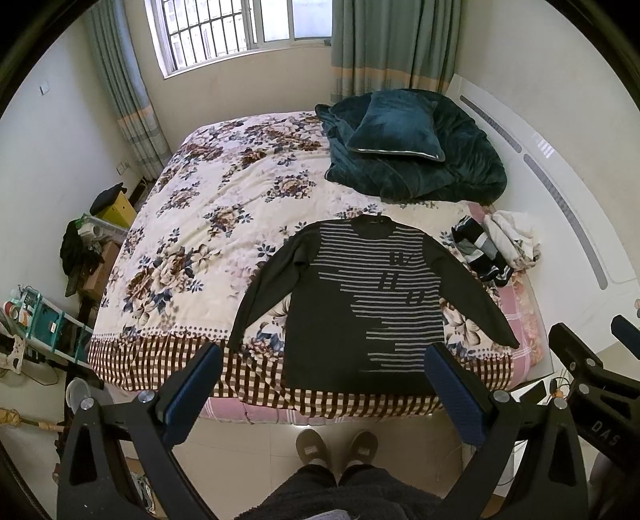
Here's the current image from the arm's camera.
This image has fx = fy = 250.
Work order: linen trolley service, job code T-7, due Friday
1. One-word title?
Bedroom
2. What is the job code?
T-7
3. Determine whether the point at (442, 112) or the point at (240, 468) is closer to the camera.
the point at (240, 468)
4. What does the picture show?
A dark striped top lies flat on a bed, with black robot arms in front of it.
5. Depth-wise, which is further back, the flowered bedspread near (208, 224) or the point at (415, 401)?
the flowered bedspread near (208, 224)
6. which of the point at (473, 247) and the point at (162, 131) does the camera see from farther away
the point at (162, 131)
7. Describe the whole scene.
A long-sleeved dark top with pale stripes is spread out on a bed with a floral cover, near a bunched teal blanket and pillow. Black robot arms reach in from the lower corners, and someone's legs and shoes show at the bottom. Behind the bed are a barred window and grey-green curtains.
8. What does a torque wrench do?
It tightens a bolt or nut to a set torque.
